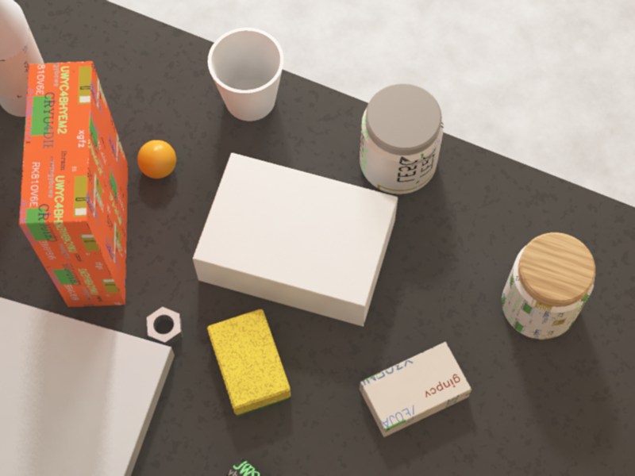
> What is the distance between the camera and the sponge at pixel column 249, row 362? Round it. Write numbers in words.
one hundred fourteen centimetres
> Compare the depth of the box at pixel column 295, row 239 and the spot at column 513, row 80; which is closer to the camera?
the box at pixel column 295, row 239
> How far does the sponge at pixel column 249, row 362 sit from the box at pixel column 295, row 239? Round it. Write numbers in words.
thirteen centimetres
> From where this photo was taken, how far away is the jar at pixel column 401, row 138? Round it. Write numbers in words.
one hundred fifteen centimetres
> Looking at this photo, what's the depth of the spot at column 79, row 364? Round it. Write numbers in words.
one hundred fourteen centimetres
